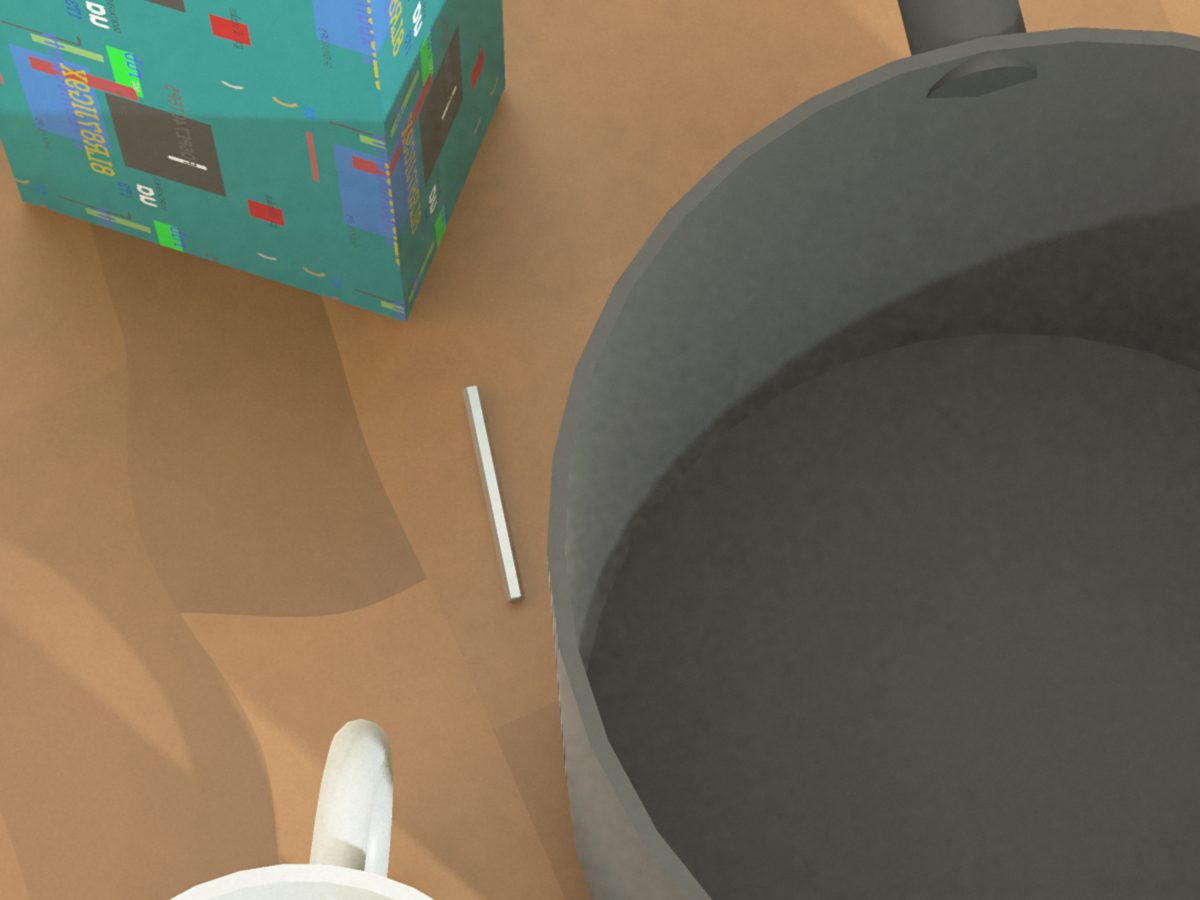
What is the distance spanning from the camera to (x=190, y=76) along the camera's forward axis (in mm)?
546

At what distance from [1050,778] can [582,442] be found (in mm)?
141

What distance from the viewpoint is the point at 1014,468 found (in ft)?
1.955

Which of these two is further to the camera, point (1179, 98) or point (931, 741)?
point (931, 741)

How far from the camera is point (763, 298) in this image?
554 mm

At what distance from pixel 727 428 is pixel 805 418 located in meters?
0.017

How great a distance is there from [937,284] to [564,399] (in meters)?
0.084

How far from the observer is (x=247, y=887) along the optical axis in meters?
0.483

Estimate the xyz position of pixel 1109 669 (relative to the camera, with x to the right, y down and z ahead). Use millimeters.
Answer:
(105, 45, 577)

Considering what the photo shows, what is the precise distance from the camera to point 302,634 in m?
0.583

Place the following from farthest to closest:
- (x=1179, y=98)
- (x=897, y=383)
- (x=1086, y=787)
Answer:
(x=897, y=383) > (x=1086, y=787) > (x=1179, y=98)

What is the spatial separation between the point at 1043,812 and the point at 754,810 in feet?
0.191

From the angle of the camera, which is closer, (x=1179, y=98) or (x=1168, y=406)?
(x=1179, y=98)

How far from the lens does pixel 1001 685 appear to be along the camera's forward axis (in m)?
0.576

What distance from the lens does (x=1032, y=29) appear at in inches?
25.46

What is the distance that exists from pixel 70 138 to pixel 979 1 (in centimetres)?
19.6

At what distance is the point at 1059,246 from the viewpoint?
575mm

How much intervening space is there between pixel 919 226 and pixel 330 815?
0.554 feet

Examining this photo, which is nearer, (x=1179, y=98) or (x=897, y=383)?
(x=1179, y=98)

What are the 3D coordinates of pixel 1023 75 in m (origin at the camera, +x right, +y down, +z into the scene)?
(0.078, -0.069, 0.516)

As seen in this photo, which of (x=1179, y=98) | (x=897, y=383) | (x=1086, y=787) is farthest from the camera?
(x=897, y=383)

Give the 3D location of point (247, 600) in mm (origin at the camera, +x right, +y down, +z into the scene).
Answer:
(-74, 31, 586)

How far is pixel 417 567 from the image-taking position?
0.589m
